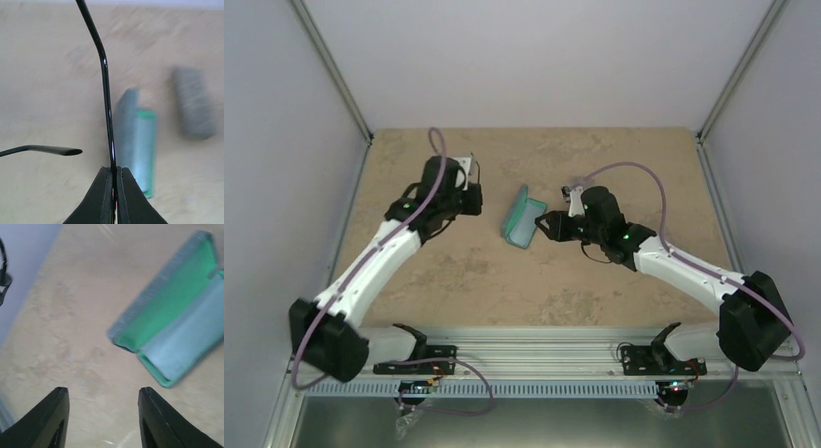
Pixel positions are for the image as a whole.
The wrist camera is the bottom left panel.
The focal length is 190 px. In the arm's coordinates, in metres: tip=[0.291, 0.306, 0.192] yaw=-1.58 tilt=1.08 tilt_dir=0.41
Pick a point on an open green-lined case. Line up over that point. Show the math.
Open green-lined case: pixel (181, 327)
Spot straight below the gripper: (197, 417)
Error right in the image ≈ 0.004 m
Error up in the image ≈ 0.115 m
Image right, in the arm's axes = (cos(yaw), sin(yaw)) = (cos(-1.58), sin(-1.58)) = (-0.009, -1.000)
Image up, in the arm's axes = (-sin(yaw), cos(yaw)) = (1.000, -0.009)
Move = error right · image right + error up · image up = 0.004 · (-0.009, -1.000) + 0.115 · (1.000, -0.009) = (0.115, -0.005) m
Goal = tip + move = (0.291, 0.306) + (0.115, -0.005) = (0.406, 0.301) m
Length of the move = √(0.115² + (-0.005)²) = 0.115 m
Lined up to begin with (within 0.02 m)? 0.115 ≥ 0.02, so no
